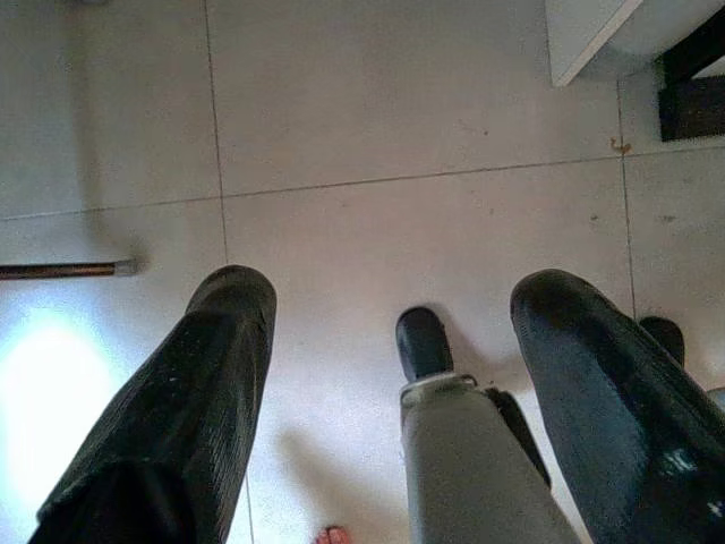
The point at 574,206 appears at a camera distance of 0.64 m.
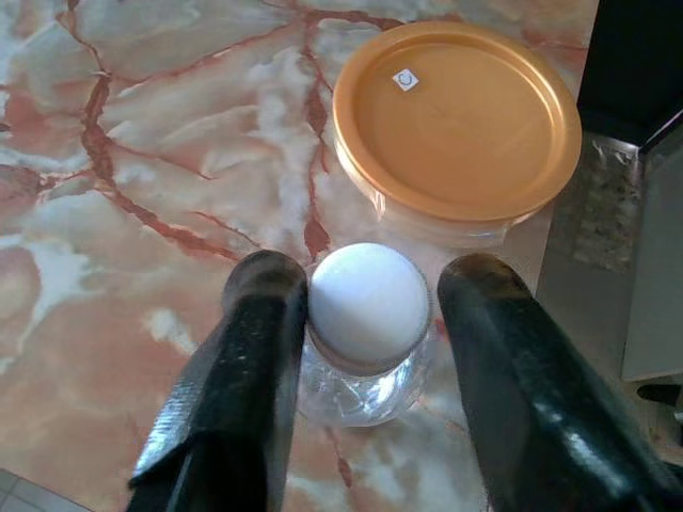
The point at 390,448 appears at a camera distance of 0.20 m.
